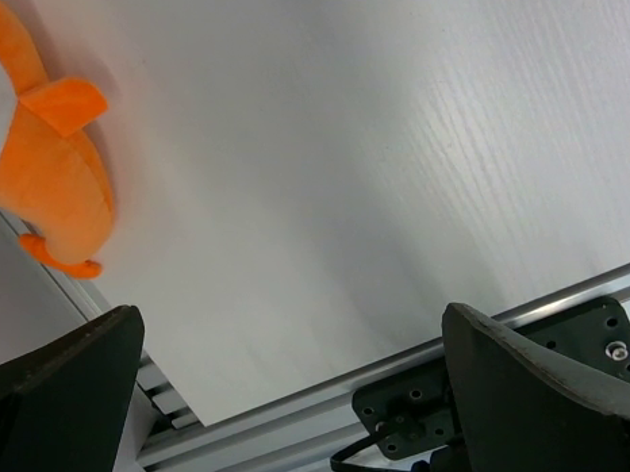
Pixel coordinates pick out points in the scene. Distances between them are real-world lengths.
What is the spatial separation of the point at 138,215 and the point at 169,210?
0.078 feet

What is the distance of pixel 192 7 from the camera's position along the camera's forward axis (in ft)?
1.01

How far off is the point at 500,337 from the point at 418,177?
233 mm

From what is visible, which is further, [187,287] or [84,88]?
[187,287]

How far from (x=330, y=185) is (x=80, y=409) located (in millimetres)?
257

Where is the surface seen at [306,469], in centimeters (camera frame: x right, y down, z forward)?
(-0.8, 19.9, 44.4)

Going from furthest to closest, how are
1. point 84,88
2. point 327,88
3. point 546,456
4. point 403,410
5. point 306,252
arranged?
point 403,410, point 306,252, point 327,88, point 84,88, point 546,456

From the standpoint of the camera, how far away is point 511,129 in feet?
1.05

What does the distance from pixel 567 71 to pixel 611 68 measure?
0.02 meters

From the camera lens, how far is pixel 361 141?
331 millimetres

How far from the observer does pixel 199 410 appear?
1.420ft

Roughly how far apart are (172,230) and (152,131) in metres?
0.07

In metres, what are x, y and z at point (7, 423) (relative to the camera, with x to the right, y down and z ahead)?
(-0.047, 0.029, 0.077)

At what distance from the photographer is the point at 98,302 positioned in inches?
16.77

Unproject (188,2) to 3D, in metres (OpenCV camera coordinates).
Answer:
(-0.074, -0.137, 0.308)

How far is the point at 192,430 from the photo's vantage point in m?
0.45

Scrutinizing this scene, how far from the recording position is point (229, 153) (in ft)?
1.12

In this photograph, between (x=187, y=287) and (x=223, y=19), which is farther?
(x=187, y=287)

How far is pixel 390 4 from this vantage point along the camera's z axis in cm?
30.0

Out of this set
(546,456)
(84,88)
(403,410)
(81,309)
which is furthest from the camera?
(81,309)

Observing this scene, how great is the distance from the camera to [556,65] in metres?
0.30

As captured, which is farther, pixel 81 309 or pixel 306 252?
pixel 81 309

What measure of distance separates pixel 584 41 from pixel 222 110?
0.691 ft
